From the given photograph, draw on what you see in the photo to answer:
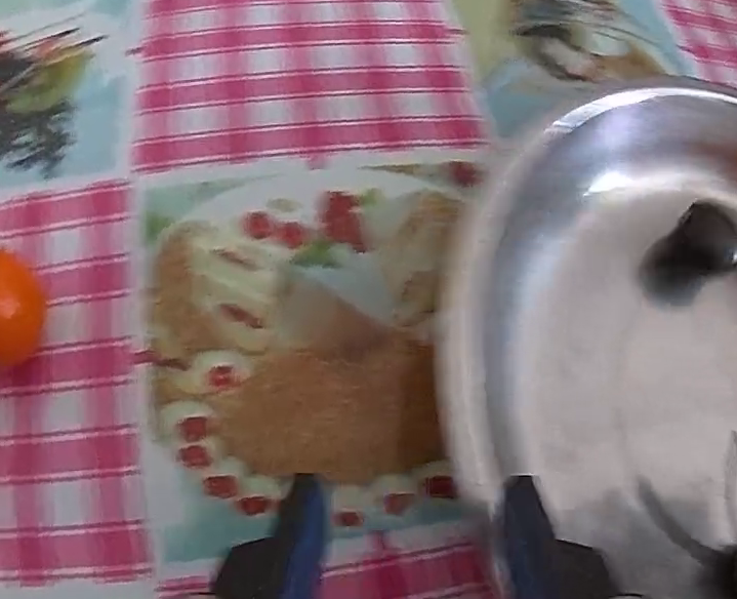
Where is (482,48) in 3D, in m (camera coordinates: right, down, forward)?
(0.044, -0.100, 0.234)

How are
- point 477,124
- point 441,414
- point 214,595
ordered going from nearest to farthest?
point 214,595 < point 441,414 < point 477,124

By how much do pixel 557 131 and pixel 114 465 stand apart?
0.516 feet

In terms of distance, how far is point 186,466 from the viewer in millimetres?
157

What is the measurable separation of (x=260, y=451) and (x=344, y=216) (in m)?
0.08

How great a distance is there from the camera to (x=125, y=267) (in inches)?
7.03

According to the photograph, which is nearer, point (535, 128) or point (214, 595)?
point (214, 595)

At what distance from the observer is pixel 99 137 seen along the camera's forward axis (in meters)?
0.20

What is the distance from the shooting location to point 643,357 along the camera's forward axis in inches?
7.28

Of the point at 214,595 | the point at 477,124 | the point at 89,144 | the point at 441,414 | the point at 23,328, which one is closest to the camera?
the point at 214,595

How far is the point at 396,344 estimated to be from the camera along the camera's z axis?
0.18 meters

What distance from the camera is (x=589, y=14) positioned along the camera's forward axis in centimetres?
25.4

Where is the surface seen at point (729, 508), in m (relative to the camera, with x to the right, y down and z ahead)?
(0.113, 0.065, 0.167)

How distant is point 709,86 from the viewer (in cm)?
19.7

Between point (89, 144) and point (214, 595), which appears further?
point (89, 144)

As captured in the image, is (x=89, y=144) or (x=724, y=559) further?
(x=89, y=144)

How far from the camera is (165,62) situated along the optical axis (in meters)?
0.21

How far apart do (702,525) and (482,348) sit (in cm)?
9.3

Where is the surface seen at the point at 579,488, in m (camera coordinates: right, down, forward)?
(0.059, 0.053, 0.164)

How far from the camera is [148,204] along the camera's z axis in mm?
188

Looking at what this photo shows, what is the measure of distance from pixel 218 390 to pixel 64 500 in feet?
0.17

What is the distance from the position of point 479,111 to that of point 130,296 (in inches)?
5.35

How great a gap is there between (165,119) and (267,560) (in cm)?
16.2
